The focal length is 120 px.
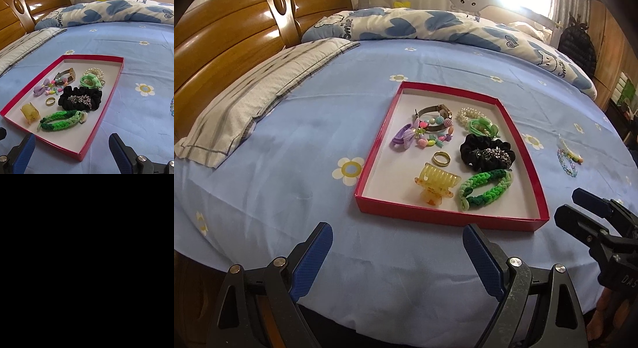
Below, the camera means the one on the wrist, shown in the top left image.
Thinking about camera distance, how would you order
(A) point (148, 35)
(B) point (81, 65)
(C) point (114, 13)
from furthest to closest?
(C) point (114, 13) → (A) point (148, 35) → (B) point (81, 65)

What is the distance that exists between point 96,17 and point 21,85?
76.2 cm

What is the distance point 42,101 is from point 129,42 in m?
0.42

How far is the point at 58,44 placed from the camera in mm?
602

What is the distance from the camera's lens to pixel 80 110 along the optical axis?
0.707 feet

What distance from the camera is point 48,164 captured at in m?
0.14

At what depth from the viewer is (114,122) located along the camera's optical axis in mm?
194

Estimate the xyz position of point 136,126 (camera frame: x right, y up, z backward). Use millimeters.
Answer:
(83, -62, -180)

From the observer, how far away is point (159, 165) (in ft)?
0.21

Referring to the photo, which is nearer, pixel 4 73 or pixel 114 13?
pixel 4 73

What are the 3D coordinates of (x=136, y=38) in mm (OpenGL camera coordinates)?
(233, 227, -493)

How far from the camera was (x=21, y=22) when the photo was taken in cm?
89.2

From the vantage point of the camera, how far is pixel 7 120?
204 millimetres

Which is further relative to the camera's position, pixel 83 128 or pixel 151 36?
pixel 151 36

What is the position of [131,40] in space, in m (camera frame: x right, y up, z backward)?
(0.200, 0.211, -0.485)

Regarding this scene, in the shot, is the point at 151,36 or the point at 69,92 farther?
the point at 151,36

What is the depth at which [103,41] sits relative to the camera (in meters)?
0.51

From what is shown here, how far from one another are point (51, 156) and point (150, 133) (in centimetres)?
16.1

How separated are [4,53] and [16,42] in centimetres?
22.7

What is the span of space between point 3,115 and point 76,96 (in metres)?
0.18

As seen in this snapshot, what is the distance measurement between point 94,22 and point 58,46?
45.5 cm

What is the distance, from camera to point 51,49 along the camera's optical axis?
56.8 centimetres

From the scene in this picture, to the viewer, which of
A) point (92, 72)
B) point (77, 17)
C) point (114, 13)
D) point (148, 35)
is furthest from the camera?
point (77, 17)
